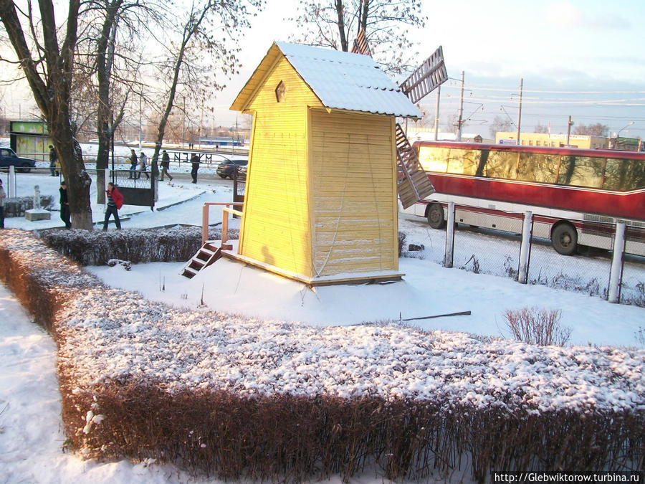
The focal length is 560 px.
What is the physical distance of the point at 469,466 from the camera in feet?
15.1

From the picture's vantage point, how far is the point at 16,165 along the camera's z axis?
3322 centimetres

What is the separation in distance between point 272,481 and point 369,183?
706 centimetres

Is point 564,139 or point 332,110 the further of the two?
point 564,139

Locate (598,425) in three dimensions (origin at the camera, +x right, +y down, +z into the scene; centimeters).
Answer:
(208, 138, 421)

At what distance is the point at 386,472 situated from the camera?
4.51 m

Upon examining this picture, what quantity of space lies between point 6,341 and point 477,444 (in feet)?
21.6

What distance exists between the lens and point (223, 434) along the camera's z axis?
439 cm

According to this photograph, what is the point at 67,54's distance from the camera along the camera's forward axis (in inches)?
563

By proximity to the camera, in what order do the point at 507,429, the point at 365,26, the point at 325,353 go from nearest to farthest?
the point at 507,429
the point at 325,353
the point at 365,26

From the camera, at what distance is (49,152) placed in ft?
115

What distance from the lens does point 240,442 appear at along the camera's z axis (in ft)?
14.4

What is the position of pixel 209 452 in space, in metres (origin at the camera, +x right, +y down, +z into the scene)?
(-0.90, 1.67, 4.44)

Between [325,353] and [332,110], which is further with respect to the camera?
[332,110]

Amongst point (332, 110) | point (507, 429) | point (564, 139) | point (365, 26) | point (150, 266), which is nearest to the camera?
point (507, 429)

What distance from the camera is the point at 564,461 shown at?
4242 millimetres

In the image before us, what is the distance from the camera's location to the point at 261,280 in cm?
1108

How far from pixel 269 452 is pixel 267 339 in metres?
1.61

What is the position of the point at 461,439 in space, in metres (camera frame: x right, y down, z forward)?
(1.09, 1.55, 4.39)

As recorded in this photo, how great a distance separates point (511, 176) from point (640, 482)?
1571 cm

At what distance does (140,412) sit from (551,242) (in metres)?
17.0

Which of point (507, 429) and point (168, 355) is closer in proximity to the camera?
point (507, 429)

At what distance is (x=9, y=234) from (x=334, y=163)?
799 centimetres
